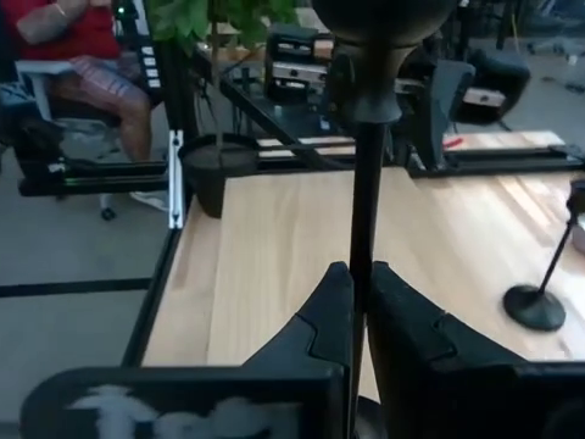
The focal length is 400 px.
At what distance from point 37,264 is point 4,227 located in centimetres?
41.1

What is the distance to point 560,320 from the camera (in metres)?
0.424

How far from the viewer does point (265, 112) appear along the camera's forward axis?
626 mm

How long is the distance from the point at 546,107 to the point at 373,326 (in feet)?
12.765

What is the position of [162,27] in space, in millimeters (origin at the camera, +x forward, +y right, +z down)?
(420, -133, -198)

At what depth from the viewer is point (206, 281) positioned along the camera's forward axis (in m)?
0.504

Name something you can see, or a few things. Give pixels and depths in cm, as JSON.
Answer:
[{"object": "seated person", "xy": [62, 49], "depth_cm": 181.4}]

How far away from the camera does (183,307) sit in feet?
1.541

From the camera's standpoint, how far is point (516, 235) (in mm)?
556

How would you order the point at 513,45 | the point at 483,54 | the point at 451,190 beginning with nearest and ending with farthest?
the point at 483,54, the point at 451,190, the point at 513,45

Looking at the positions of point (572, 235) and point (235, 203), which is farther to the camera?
point (572, 235)

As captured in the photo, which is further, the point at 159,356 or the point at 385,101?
the point at 159,356

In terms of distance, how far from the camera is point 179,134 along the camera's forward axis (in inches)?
24.79

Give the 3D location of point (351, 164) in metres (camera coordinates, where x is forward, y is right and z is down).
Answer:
(0.700, 0.106, -0.098)

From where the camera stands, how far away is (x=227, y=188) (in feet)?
1.338

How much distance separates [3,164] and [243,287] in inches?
116.09

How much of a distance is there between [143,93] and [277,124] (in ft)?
4.535

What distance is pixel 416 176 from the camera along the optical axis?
69.7 centimetres
